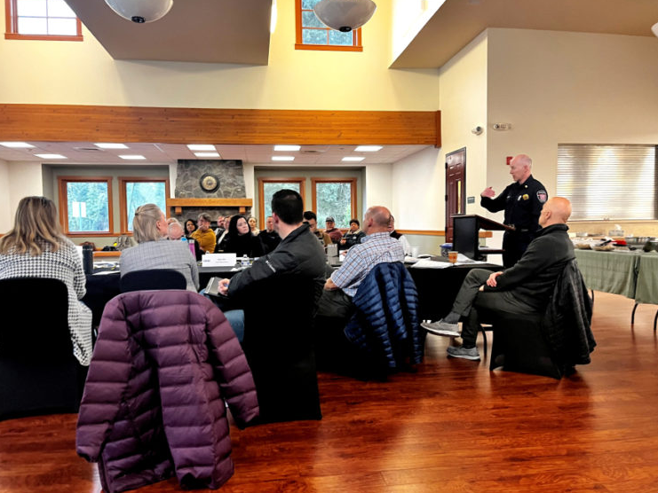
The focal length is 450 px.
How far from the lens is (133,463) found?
179 cm

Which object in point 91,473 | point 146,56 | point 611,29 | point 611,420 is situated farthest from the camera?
point 146,56

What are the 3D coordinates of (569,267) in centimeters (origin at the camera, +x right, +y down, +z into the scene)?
(154, 13, 290)

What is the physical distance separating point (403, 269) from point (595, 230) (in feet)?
16.9

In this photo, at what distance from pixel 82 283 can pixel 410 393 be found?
206 centimetres

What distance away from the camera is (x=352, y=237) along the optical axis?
717 centimetres

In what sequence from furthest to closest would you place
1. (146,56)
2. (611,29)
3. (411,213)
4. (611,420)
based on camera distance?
(411,213), (146,56), (611,29), (611,420)

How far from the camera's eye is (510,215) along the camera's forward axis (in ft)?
14.3

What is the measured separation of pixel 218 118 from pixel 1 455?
22.2 feet

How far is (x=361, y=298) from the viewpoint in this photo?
9.47ft

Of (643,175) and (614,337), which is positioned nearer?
(614,337)

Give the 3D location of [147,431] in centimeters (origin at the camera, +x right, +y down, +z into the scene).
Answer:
(-72, 73, 179)

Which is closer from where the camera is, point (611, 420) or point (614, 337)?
point (611, 420)

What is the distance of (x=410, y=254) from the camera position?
168 inches

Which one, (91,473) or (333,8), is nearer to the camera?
(91,473)

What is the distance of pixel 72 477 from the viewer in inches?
75.3

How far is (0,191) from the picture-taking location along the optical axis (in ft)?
33.2

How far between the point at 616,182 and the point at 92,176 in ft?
37.0

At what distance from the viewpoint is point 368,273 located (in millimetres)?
2924

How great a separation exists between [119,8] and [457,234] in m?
3.70

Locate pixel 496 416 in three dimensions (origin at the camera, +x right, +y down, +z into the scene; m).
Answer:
(0.91, 0.92, 2.45)

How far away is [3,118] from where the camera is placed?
24.9ft

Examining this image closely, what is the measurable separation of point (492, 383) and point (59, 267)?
269 centimetres
